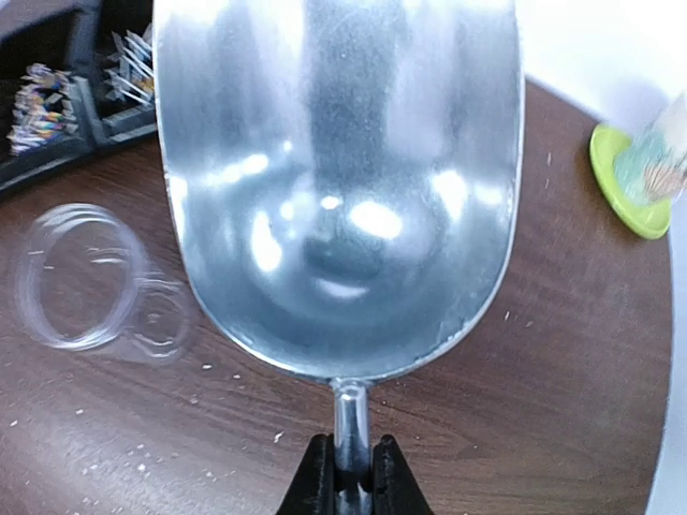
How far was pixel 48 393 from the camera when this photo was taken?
19.5 centimetres

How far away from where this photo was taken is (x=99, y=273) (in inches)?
9.19

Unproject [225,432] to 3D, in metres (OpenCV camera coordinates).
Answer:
(-0.082, 0.119, 0.214)

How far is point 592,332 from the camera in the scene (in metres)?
0.282

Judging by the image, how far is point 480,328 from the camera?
266 mm

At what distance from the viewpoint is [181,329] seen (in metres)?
0.232

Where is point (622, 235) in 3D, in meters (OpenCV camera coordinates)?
(0.305, -0.022, 0.328)

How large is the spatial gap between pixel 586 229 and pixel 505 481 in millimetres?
254

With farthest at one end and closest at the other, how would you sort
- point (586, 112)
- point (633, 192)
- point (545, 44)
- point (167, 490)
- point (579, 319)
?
point (586, 112) → point (545, 44) → point (633, 192) → point (579, 319) → point (167, 490)

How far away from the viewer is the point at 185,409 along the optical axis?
8.43 inches

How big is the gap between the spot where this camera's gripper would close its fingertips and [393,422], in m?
0.157

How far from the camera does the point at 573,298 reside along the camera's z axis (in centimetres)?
29.0

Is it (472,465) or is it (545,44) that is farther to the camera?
(545,44)

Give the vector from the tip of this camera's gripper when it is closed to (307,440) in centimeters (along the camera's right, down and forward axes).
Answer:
(-2.9, 6.9, 12.9)

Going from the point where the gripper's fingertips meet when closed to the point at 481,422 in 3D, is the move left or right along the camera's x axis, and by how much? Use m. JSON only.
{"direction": "right", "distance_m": 0.098}

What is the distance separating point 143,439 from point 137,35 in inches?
14.74

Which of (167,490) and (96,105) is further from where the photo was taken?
(96,105)

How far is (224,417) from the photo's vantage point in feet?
0.713

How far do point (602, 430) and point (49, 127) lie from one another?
0.569 metres

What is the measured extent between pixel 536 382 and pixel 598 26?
397 millimetres

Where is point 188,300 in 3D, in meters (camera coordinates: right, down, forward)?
(-0.113, 0.033, 0.239)

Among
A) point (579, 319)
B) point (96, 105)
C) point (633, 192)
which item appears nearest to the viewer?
point (96, 105)

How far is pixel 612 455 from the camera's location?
24.3cm

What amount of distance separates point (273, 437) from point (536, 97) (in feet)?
1.472

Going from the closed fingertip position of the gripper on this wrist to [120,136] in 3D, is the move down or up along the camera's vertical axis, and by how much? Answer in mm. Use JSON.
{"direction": "up", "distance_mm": 147}

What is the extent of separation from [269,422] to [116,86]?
1.042ft

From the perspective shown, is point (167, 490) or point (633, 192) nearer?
point (167, 490)
